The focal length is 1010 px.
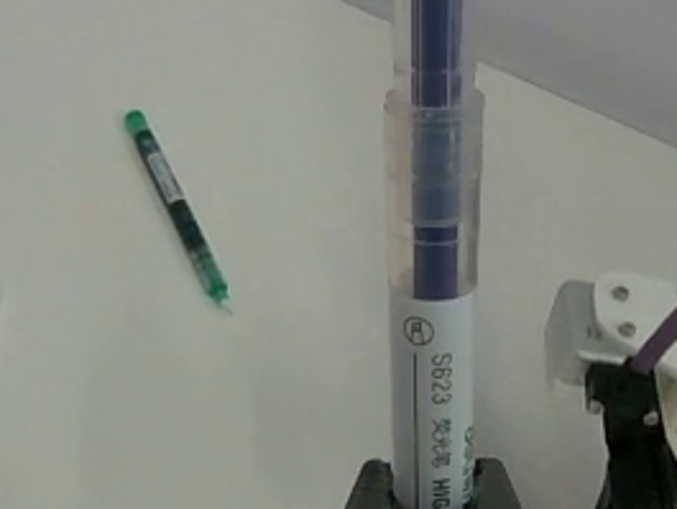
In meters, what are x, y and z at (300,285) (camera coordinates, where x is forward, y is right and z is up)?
(0.515, -0.019, -0.016)

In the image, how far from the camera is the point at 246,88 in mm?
602

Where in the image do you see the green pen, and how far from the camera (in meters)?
[174,208], 0.496 meters

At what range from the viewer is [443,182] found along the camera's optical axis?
0.108m

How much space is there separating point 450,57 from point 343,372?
0.394 metres

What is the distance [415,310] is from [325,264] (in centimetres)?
42.3

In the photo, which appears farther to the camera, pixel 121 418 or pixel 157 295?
pixel 157 295

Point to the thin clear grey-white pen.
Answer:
(433, 226)

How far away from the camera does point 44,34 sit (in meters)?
0.543

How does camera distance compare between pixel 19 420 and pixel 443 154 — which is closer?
pixel 443 154

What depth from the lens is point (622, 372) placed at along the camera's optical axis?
321 millimetres

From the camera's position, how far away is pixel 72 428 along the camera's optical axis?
395 millimetres

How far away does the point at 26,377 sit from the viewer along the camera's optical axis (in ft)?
1.313

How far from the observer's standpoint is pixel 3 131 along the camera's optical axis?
48.2cm

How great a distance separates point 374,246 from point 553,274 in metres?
0.144

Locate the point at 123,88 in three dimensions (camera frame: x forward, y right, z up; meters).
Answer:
(0.546, -0.110, 0.085)

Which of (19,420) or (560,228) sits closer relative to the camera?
(19,420)

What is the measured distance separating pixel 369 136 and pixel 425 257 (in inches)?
20.93

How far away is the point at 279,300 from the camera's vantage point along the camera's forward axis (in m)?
0.499
